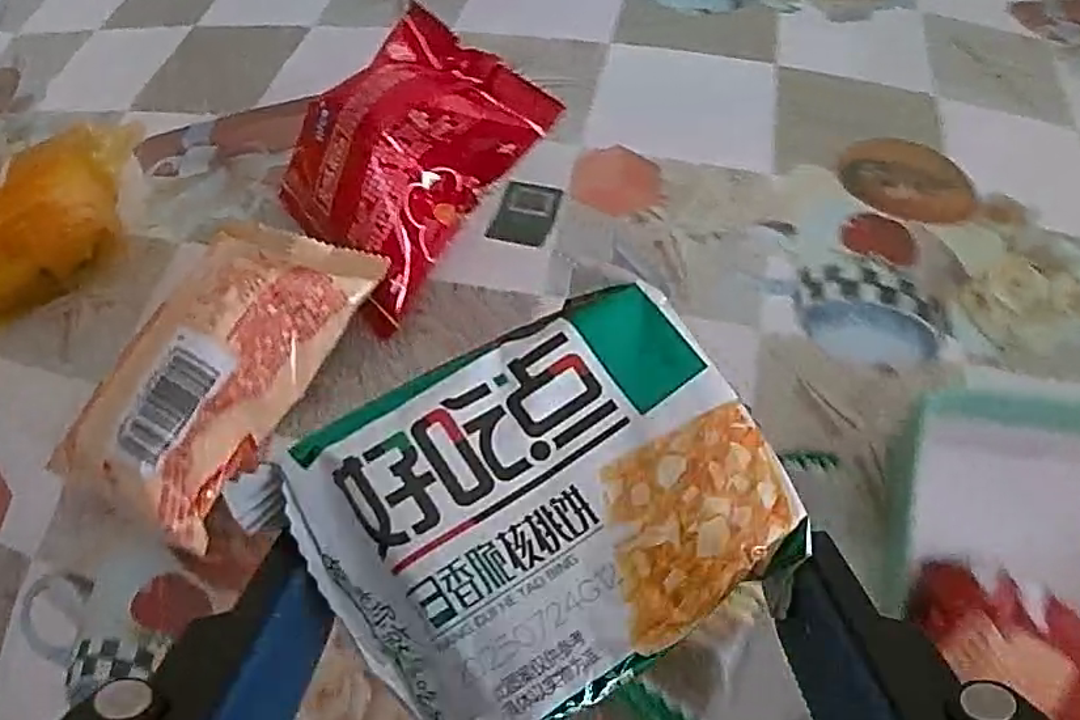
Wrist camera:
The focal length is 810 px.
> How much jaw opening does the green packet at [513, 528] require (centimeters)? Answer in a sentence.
The physical width of the green packet at [513, 528] comes out to 6.0 centimeters.
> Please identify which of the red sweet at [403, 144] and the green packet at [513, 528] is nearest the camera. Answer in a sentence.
The nearer to the camera, of the red sweet at [403, 144] and the green packet at [513, 528], is the green packet.
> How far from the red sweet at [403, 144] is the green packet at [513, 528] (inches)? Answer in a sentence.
As the crow flies, the green packet at [513, 528] to the red sweet at [403, 144] is 5.9 inches.
